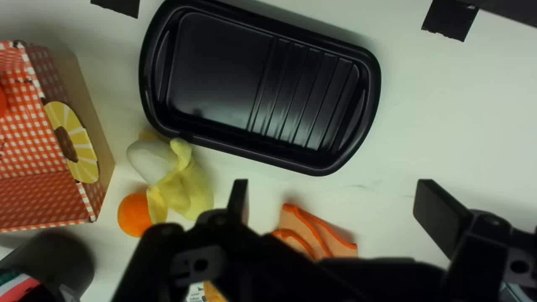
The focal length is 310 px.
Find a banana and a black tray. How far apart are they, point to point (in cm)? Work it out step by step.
Banana: pixel (184, 191), depth ≈ 35.0 cm
Black tray: pixel (218, 71), depth ≈ 34.3 cm
Gap across the image ≈ 14.0 cm
Depth gap = 35.0 − 34.3 = 0.7 cm
Distance = √(gap across the image² + depth gap²) = √(14.0² + 0.7²) = 14.0 cm
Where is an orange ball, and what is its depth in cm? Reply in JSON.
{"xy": [132, 216], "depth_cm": 38.4}
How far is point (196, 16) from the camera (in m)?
0.32
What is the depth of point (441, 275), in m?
0.08
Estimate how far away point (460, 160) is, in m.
0.39
